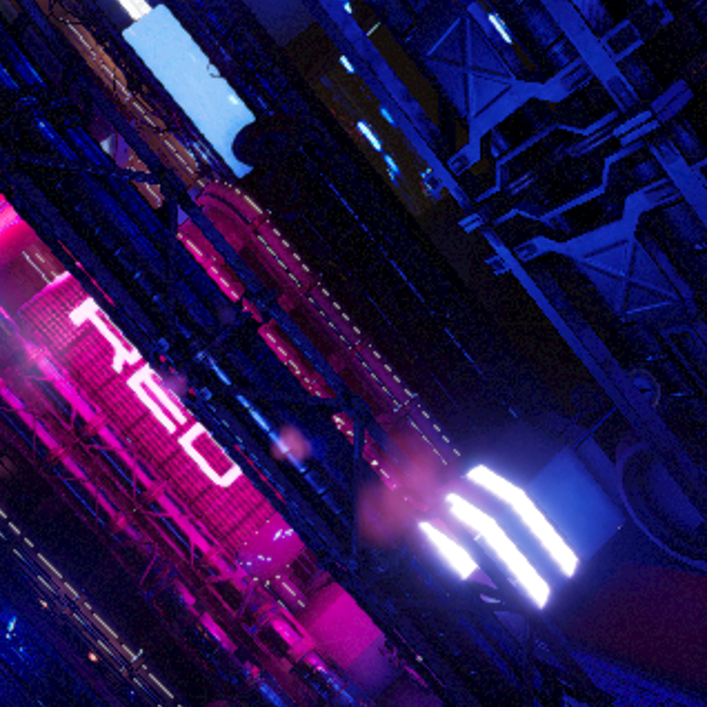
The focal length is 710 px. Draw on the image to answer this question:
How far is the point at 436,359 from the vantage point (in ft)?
182

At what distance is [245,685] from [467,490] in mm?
18958

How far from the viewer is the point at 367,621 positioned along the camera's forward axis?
129 ft

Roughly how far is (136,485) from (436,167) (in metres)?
34.4

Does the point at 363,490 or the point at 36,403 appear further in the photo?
the point at 36,403

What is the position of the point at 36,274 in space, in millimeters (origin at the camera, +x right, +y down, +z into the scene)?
(-31236, -7706, 66929)

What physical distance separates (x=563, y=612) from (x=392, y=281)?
2636cm

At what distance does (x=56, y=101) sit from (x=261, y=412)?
662 cm

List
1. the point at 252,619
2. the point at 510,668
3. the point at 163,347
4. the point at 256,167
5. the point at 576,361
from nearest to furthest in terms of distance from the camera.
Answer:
the point at 163,347, the point at 510,668, the point at 252,619, the point at 256,167, the point at 576,361

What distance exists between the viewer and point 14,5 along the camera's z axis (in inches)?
1936

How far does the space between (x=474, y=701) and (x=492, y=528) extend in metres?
30.4

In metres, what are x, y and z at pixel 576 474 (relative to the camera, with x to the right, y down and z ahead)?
(12.90, 7.45, 44.50)

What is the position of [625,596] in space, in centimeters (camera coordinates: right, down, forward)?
(1546, 1435, 4325)

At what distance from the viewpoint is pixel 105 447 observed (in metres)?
37.2

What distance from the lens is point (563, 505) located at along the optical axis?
43.9 meters

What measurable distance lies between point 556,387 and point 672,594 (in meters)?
40.1

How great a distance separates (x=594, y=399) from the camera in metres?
46.5

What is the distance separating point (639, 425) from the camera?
797 centimetres

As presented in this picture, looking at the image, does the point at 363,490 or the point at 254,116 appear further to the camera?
the point at 254,116

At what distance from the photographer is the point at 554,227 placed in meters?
7.58

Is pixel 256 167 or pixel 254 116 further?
pixel 254 116

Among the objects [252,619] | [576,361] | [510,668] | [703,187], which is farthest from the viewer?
[576,361]

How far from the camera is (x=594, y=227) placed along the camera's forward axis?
21.8 feet
